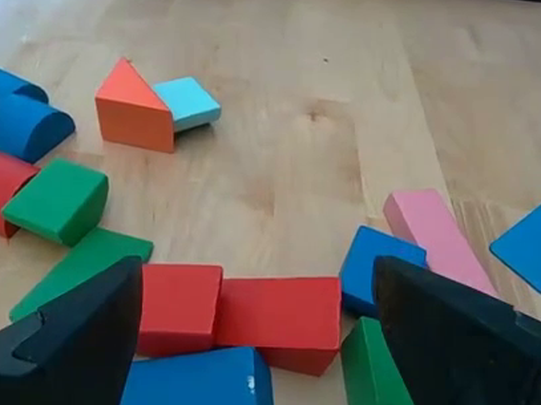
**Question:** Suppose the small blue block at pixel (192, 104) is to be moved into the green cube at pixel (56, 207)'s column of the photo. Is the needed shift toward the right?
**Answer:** no

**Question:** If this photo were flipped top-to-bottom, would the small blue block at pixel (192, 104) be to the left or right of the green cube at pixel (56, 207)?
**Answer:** right

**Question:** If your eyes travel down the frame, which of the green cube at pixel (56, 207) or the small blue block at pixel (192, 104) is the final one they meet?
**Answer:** the green cube

